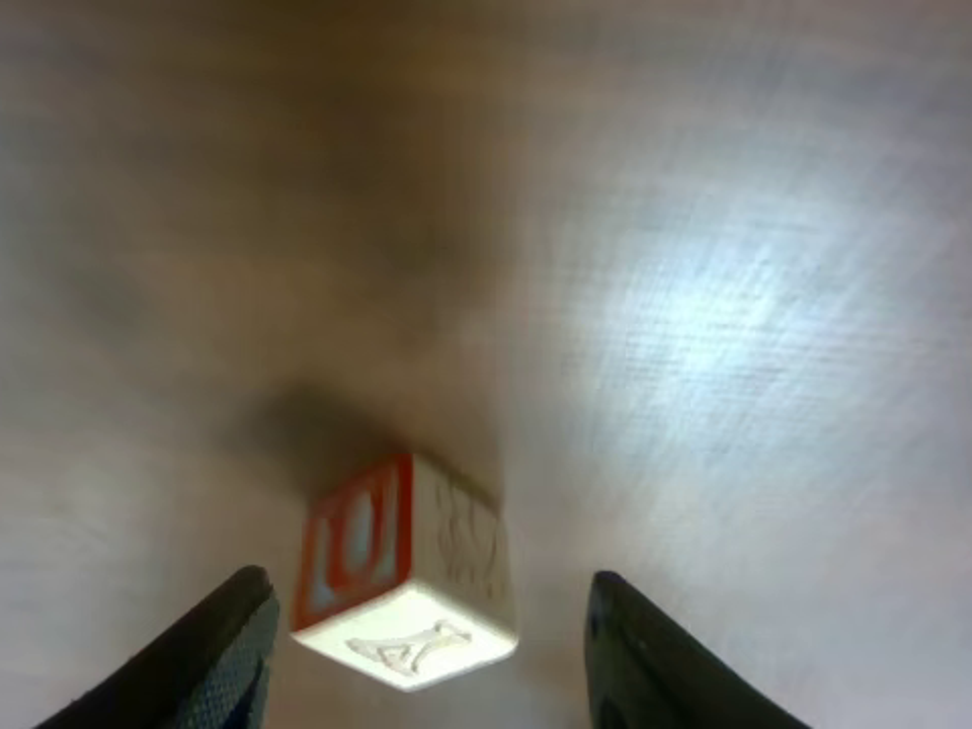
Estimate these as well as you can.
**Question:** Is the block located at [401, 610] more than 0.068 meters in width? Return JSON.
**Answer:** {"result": false}

